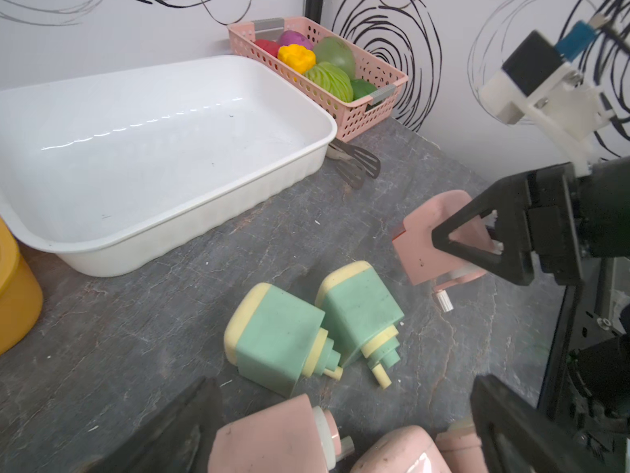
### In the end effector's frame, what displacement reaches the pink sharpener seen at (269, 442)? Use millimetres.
Left: 44 mm, down: 89 mm, forward: 29 mm.

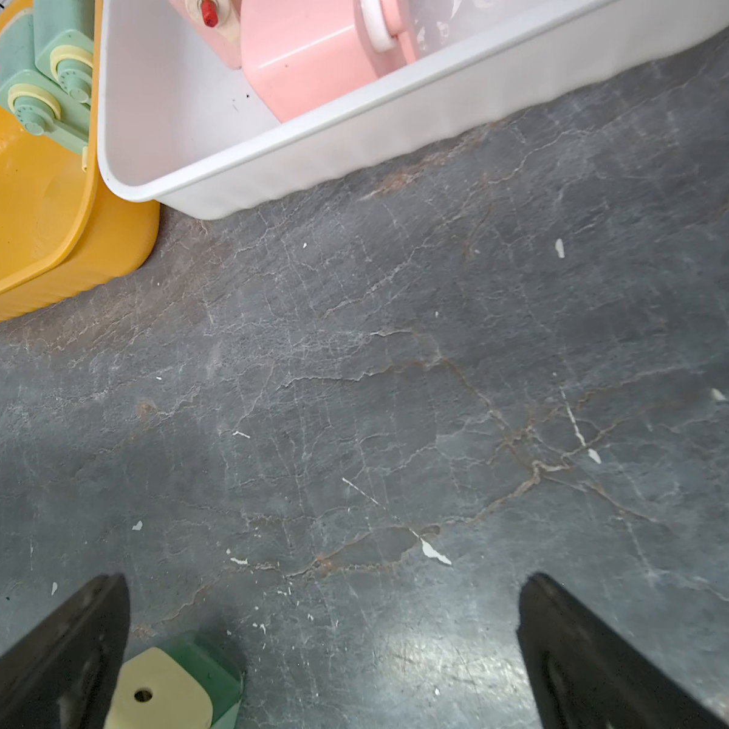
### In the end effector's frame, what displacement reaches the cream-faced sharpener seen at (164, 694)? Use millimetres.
Left: 83 mm, down: 152 mm, forward: 55 mm.

